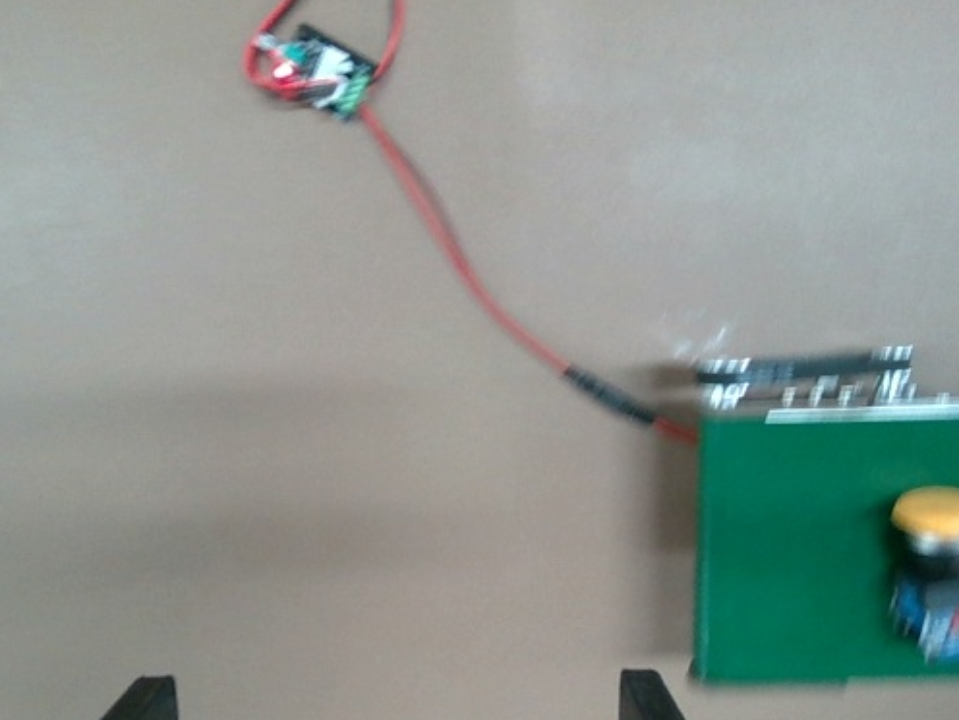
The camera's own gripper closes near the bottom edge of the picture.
Question: How far is the yellow button at column 944, row 513 displaced sideways from the gripper fingers?
Answer: Right: 257 millimeters

Question: Along the approach direction, how far is the yellow button at column 944, row 513 past the fingertips?
Answer: 208 millimeters

